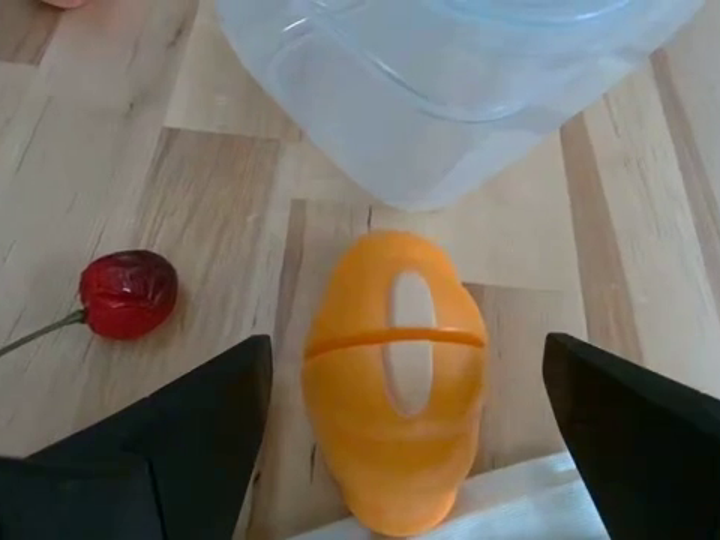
<question>Estimate the distance from the camera to the red cherry at (128, 293). (Unit: metres) Return JSON.</question>
<answer>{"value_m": 0.118}</answer>
<question>Is the point at (125, 351) or the point at (594, 350) the nearer one? Return JSON.</question>
<answer>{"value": "point at (594, 350)"}</answer>
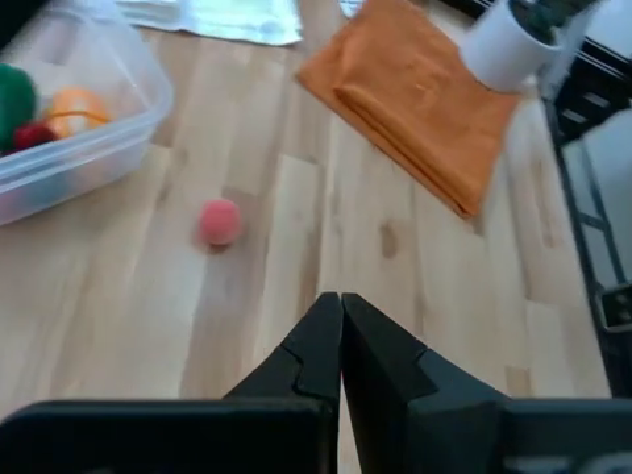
<question>Estimate the distance from the camera to the table at (292, 270). (Unit: metres) Return JSON.</question>
<answer>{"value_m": 0.326}</answer>
<question>Is the point at (387, 158) or the point at (619, 223) the nearer one? Return JSON.</question>
<answer>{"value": "point at (387, 158)"}</answer>
